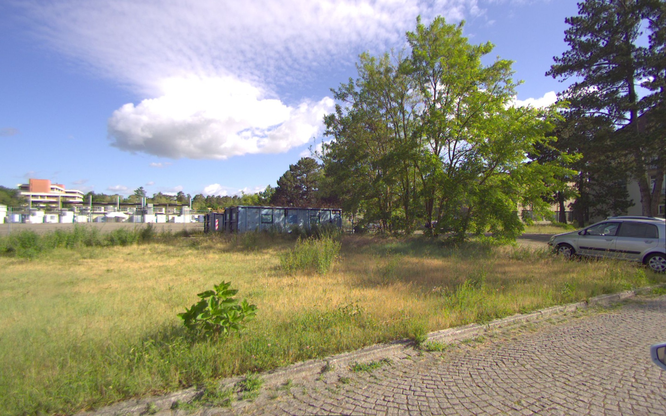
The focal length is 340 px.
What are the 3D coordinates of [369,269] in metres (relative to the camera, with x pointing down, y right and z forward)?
(1.43, 0.87, 8.63)

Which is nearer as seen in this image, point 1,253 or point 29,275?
point 29,275

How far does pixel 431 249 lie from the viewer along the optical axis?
12.4 meters

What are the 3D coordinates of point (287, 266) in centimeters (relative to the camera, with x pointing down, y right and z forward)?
(133, -119, 848)

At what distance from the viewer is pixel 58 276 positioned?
8051mm

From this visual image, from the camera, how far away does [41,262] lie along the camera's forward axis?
996 centimetres

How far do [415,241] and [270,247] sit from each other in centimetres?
583

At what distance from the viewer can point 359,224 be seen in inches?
732

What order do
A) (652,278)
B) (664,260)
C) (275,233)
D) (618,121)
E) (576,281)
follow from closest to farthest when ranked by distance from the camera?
1. (576,281)
2. (652,278)
3. (664,260)
4. (275,233)
5. (618,121)

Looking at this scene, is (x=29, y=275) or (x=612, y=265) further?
(x=612, y=265)

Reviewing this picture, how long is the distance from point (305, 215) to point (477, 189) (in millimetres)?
10364

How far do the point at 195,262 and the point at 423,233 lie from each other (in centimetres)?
1051

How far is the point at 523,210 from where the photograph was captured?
1299 centimetres

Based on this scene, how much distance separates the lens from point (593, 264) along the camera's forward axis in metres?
8.77

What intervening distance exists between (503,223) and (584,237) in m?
2.61

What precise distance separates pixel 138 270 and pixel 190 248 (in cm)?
438

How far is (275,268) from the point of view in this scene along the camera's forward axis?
9.20m

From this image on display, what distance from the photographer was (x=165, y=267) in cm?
916

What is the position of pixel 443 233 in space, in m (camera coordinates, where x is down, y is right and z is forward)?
(1.06, 5.11, 16.26)

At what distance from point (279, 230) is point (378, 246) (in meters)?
6.41

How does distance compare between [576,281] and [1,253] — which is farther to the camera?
[1,253]

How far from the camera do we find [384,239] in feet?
48.3

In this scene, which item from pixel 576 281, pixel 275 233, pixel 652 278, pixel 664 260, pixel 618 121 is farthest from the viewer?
pixel 618 121
